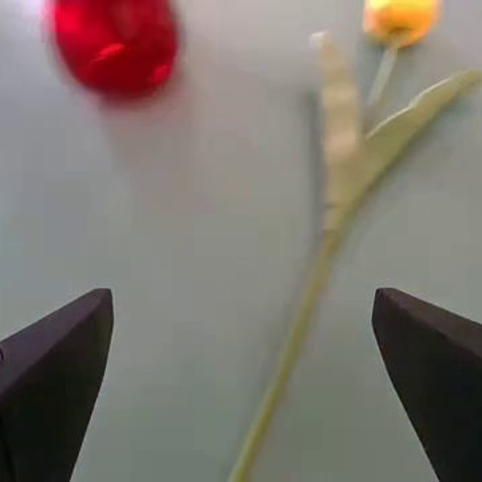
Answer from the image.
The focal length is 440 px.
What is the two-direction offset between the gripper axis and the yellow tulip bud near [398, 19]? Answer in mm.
The gripper should go 83 millimetres right and 83 millimetres up.
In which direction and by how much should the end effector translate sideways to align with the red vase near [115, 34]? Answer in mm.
Something like 59 millimetres left.
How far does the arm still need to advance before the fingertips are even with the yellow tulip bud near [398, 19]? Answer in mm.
About 148 millimetres, forward only.
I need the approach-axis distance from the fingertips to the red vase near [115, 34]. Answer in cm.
Estimated 13.6 centimetres.
